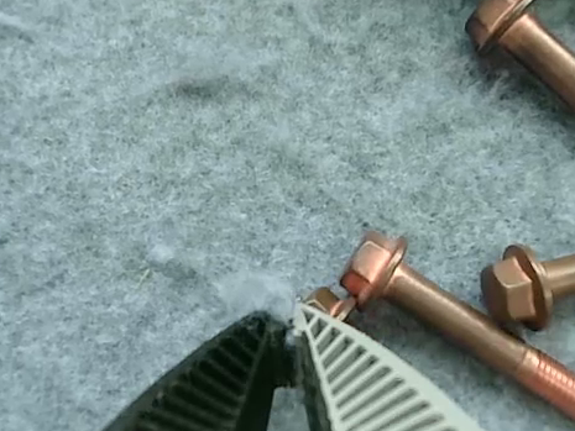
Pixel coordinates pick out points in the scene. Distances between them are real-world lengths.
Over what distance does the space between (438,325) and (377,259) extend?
2.2 centimetres

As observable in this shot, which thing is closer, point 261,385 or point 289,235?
point 261,385

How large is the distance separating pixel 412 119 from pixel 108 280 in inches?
3.53

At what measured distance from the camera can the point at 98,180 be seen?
0.496 ft

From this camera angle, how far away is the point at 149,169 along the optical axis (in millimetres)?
150

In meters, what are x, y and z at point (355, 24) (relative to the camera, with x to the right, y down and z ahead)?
(0.018, -0.052, 0.151)

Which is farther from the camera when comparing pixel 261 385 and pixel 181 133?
pixel 181 133

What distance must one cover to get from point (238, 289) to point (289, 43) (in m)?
0.067

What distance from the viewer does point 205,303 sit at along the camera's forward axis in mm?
143

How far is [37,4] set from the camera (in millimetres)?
161

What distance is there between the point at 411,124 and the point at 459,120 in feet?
0.041

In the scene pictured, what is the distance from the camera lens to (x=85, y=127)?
0.154 metres

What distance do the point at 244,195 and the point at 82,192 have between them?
43 millimetres

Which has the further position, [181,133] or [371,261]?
[181,133]

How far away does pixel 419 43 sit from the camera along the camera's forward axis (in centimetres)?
14.8

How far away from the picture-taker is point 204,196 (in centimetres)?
14.7

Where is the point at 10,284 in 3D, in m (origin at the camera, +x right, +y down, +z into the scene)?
(-0.072, 0.018, 0.149)

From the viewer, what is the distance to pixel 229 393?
0.101 meters

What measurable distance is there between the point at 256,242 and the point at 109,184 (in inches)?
1.66

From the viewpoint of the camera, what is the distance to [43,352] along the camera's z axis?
14.5 centimetres

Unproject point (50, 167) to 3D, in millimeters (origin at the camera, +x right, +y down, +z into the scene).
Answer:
(-63, -13, 153)
